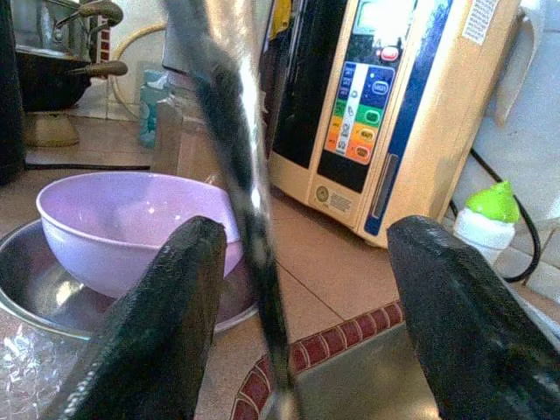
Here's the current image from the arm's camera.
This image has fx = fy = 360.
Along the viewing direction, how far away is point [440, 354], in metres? Around 0.074 m
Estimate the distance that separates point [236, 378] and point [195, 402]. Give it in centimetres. Around 14.1 cm
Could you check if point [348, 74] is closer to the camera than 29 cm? No
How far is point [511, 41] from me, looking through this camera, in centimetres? Around 36.8 cm
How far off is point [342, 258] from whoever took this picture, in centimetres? Around 37.4 cm
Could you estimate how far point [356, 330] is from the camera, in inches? Around 10.9 in
